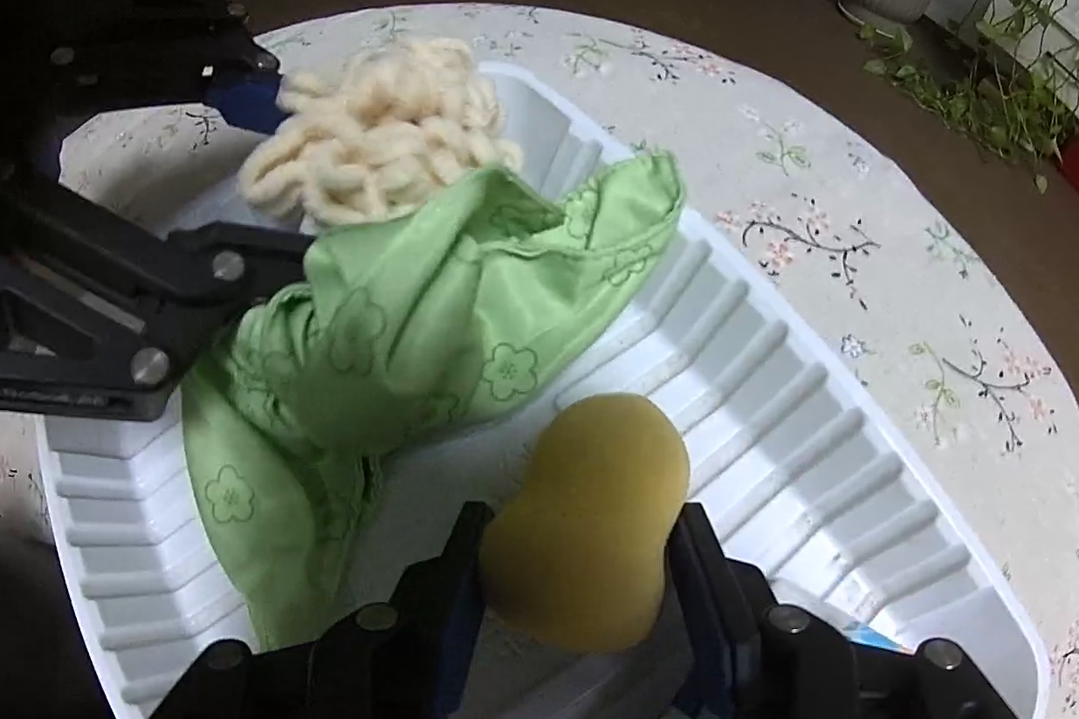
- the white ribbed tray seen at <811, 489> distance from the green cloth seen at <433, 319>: 10 cm
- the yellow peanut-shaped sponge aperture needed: 3 cm
